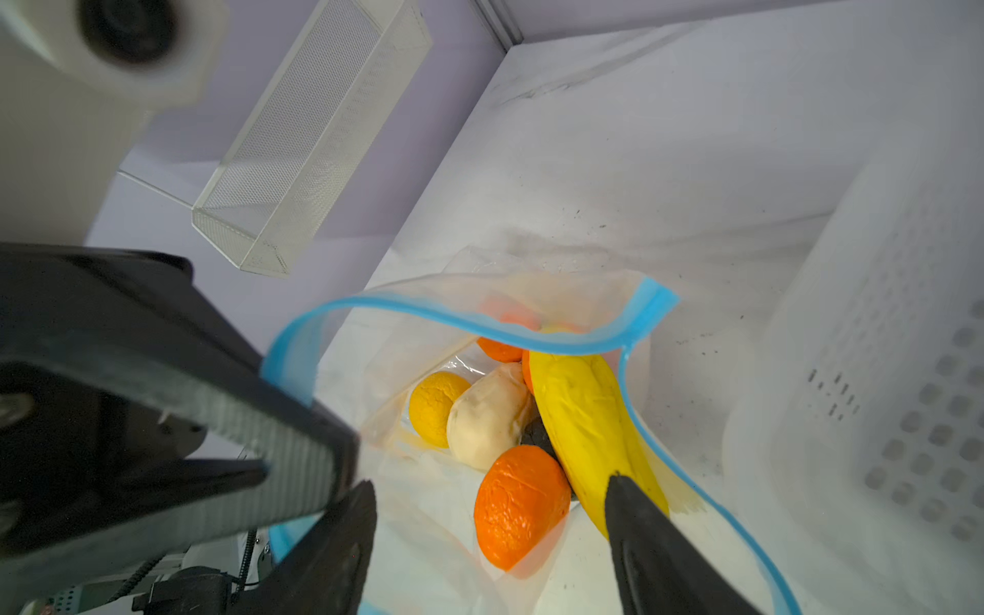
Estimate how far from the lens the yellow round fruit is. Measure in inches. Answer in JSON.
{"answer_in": 12.2}
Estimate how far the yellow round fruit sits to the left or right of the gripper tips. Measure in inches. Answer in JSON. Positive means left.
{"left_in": 1.4}
